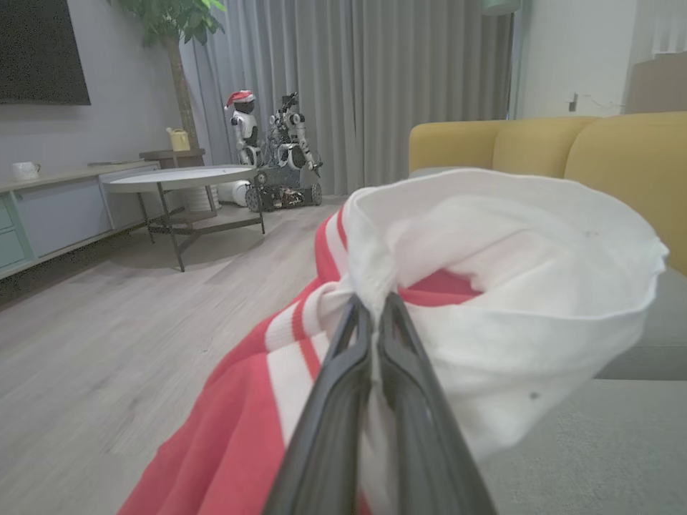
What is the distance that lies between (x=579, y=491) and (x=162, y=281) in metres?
1.878

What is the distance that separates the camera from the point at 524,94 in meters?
2.755

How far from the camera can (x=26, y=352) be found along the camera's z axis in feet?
4.082

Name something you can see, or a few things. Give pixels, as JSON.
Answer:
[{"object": "garment", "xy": [488, 286]}]

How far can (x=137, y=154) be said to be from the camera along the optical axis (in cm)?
286.6

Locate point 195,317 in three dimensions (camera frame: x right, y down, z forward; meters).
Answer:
(-0.576, 0.236, 1.407)

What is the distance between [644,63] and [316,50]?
2.850 m

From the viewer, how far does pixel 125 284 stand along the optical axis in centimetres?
178.8

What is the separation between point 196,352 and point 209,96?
11.090ft

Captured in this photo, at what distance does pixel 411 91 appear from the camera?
3.418 m

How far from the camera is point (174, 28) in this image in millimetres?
2926

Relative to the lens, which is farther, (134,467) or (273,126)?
(273,126)

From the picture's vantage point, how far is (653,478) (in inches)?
9.76

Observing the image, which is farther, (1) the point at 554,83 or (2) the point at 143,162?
(2) the point at 143,162

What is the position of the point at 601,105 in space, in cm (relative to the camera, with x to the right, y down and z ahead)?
(128.3, -76.3, 163.2)

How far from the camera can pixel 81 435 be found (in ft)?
2.824

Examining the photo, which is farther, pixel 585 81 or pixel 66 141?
pixel 66 141

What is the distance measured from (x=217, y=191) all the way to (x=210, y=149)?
777mm
